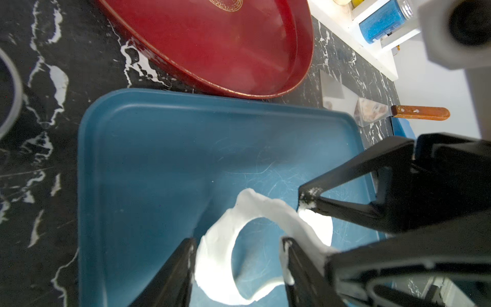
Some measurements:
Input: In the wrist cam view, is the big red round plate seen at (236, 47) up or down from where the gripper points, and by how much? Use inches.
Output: Looks like 3.8 inches up.
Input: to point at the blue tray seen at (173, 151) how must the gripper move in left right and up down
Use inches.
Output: About 2.2 inches to the left and 0.8 inches up.
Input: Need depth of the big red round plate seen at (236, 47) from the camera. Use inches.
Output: That's 8.2 inches.
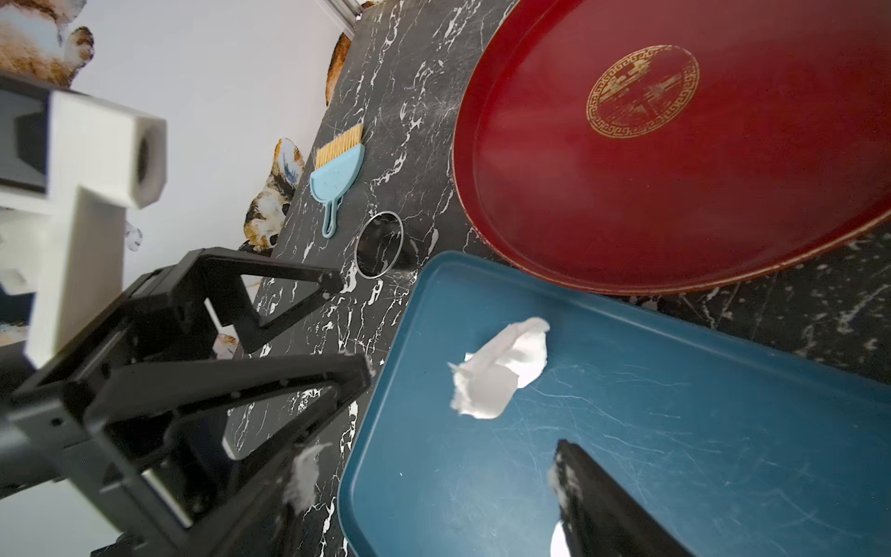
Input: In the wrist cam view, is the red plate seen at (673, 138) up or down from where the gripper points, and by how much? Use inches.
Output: Looks like 2.9 inches up.
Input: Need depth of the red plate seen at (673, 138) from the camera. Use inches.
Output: That's 8.7 inches.
